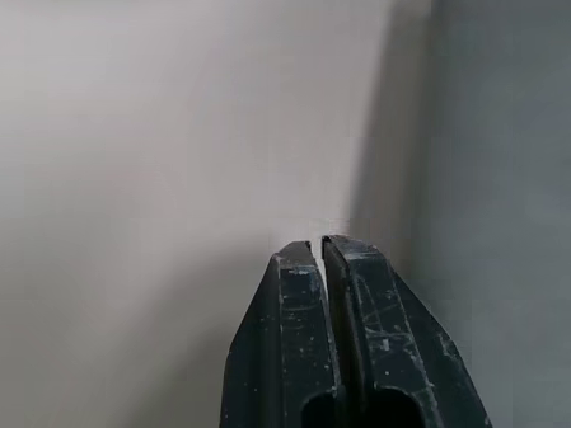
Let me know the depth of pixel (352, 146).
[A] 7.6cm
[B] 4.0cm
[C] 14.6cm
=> C
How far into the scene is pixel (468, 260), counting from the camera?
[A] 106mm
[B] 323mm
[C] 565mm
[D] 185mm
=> A
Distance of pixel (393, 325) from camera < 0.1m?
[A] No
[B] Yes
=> B
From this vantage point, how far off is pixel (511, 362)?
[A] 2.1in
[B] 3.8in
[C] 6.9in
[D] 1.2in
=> B
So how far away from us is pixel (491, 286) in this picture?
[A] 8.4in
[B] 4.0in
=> B
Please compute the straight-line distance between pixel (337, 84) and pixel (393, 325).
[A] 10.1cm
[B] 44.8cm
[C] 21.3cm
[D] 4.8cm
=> A
